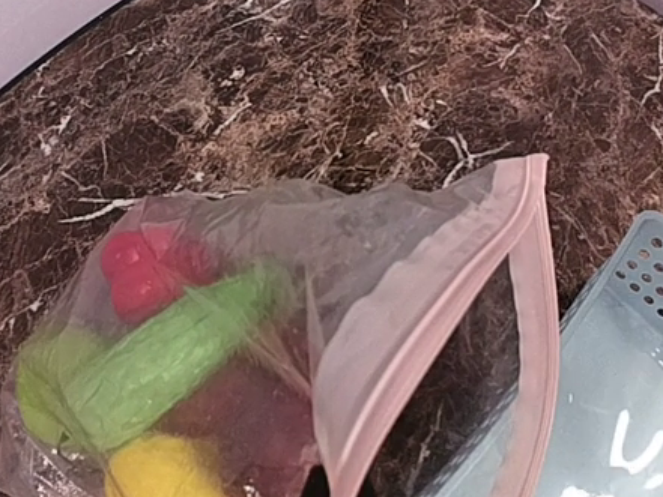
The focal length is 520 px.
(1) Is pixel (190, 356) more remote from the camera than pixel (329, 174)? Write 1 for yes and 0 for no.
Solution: 0
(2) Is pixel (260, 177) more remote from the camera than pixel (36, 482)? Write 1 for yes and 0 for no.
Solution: 1
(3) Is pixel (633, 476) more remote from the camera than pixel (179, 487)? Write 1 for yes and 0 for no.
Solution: 1
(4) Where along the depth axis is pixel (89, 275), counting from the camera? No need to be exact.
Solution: 326 mm
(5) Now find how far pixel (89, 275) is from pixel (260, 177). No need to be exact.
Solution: 143 mm
